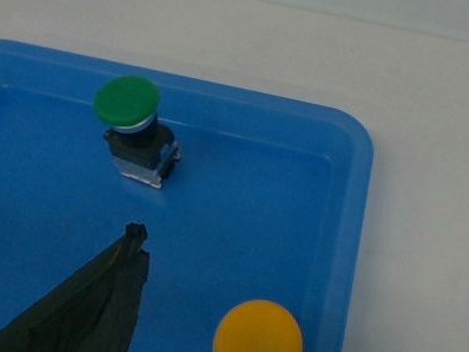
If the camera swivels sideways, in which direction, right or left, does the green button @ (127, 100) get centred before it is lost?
Left
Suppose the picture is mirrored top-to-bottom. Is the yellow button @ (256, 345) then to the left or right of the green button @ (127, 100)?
Right
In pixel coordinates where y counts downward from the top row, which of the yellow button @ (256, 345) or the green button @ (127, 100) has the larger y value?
The yellow button
